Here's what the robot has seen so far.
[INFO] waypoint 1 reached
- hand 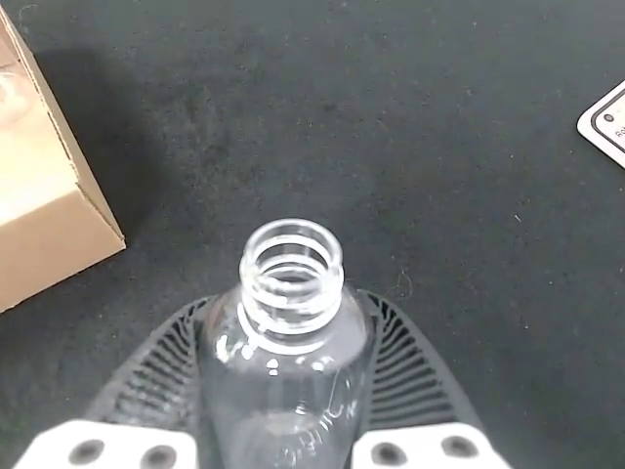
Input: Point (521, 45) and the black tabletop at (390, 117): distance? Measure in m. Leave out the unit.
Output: 0.103
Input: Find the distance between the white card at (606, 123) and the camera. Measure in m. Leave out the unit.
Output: 0.253
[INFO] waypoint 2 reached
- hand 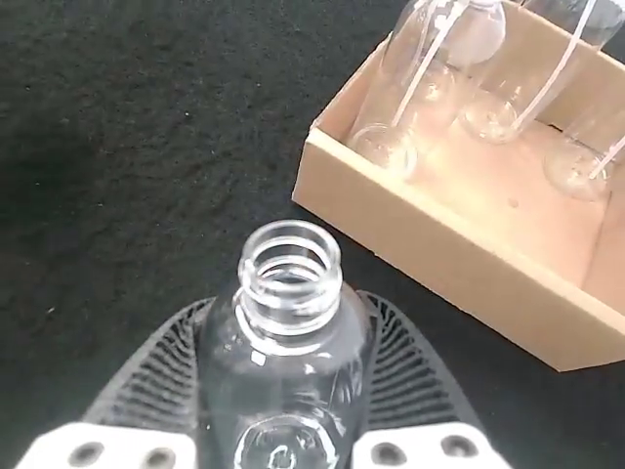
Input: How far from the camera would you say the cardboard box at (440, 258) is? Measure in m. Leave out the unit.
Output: 0.189
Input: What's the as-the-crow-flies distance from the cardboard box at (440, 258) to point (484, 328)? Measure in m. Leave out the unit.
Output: 0.050
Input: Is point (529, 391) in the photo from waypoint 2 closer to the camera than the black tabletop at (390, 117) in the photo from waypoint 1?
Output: yep
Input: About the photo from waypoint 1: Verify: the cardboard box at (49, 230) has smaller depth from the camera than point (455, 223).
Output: yep
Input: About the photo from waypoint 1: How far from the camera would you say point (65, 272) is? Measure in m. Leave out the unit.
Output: 0.208
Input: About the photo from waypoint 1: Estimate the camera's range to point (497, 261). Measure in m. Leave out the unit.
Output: 0.217
